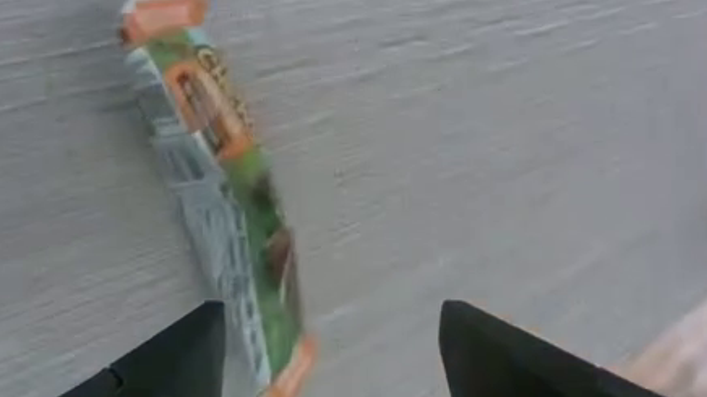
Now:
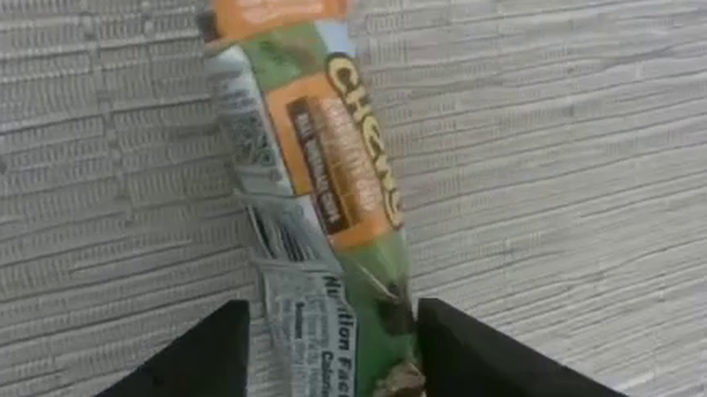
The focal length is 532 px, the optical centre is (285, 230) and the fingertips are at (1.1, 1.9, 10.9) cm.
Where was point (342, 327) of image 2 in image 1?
[236, 217]
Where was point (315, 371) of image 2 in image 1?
[224, 251]
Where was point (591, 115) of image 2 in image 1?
[376, 82]
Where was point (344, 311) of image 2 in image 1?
[235, 206]
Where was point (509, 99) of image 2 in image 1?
[319, 74]
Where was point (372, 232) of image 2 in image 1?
[241, 148]
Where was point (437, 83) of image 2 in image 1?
[271, 66]
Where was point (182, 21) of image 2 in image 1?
[100, 36]
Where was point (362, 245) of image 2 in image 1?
[236, 156]
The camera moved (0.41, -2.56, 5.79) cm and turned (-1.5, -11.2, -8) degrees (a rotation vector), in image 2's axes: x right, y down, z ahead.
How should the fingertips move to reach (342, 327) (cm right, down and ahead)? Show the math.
Match in image 1: (236, 217)
Lens distortion: small
With the camera's turn undone = (236, 217) rotated by (1.5, 11.2, 8) degrees = (343, 204)
Shift in y = 204 − 327 = -123 px
Pixels from centre = 204 − 230 = -26 px
Depth = (focal length × move down − pixels from centre × move ahead) ÷ shift = (532 × (-2.56) − (-26) × 5.79) ÷ (-123) = (-1361.92 − (-150.54)) ÷ (-123) = -1211.38 ÷ (-123) = 9.8 cm
Right of the camera = (x − centre x) × depth ÷ focal length = (342 − 285) × 9.8 ÷ 532 = 1.1 cm
Down from the camera = (y − centre y) × depth ÷ focal length = (327 − 230) × 9.8 ÷ 532 = 1.8 cm
Offset = (right, down, depth) − fingertips = (1.1, 1.8, 9.8) − (1.1, 1.9, 10.9) = (0.0, -0.1, -1.1) cm
Would closing now pinch that exact spot? yes
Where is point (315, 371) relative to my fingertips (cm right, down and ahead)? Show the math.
Match in image 1: (224, 251)
Lens distortion: small
With the camera's turn undone = (224, 251) rotated by (1.5, 11.2, 8) degrees = (327, 236)
Shift in y = 236 − 371 = -135 px
Pixels from centre = 236 − 230 = 6 px
Depth = (focal length × move down − pixels from centre × move ahead) ÷ shift = (532 × (-2.56) − 6 × 5.79) ÷ (-135) = (-1361.92 − 34.74) ÷ (-135) = -1396.66 ÷ (-135) = 10.3 cm
Right of the camera = (x − centre x) × depth ÷ focal length = (315 − 285) × 10.3 ÷ 532 = 0.6 cm
Down from the camera = (y − centre y) × depth ÷ focal length = (371 − 230) × 10.3 ÷ 532 = 2.7 cm
Offset = (right, down, depth) − fingertips = (0.6, 2.7, 10.3) − (1.1, 1.9, 10.9) = (-0.5, 0.8, -0.6) cm
Would closing now pinch that exact spot? yes
